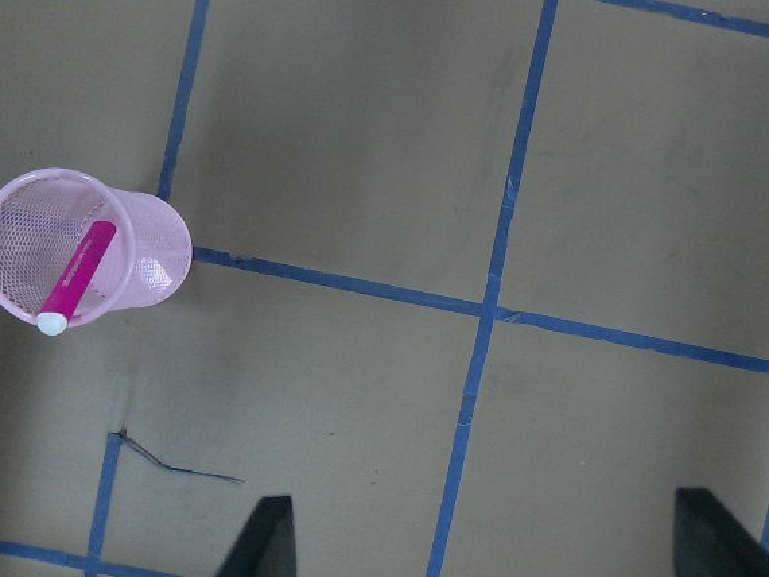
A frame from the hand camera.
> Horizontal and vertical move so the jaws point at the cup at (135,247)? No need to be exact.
7 inches left; 2 inches up
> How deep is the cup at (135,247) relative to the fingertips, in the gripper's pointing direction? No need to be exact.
8 inches
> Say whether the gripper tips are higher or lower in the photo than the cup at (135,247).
lower
